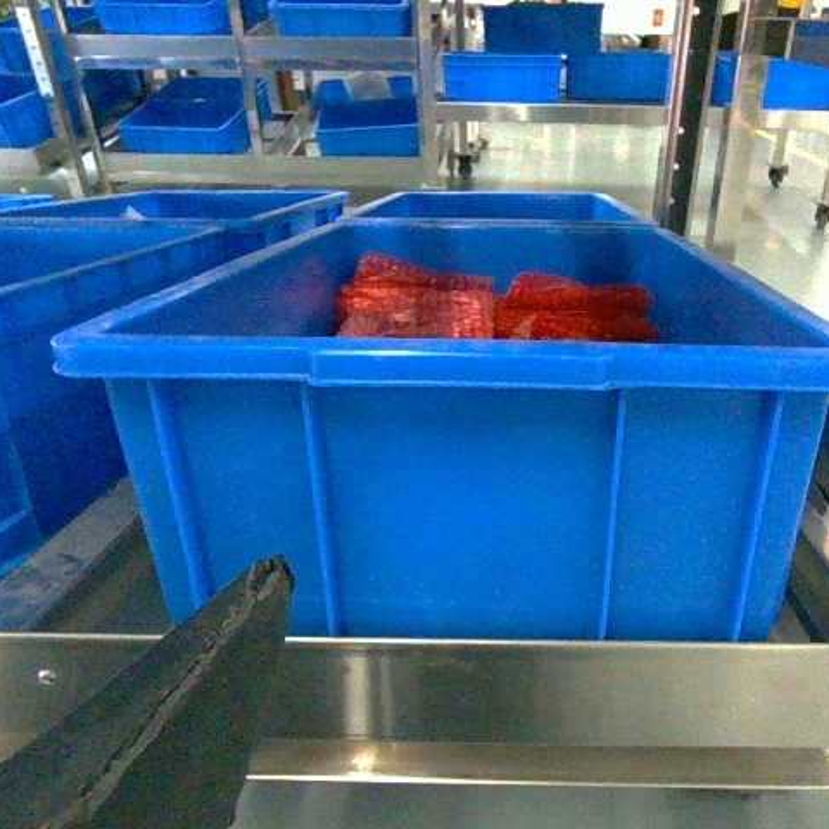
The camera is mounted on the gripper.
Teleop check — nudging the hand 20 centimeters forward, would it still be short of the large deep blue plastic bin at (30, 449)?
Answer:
Yes.
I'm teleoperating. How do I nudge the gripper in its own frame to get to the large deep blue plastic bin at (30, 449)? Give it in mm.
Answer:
It's 305 millimeters to the left, 153 millimeters down and 277 millimeters forward.
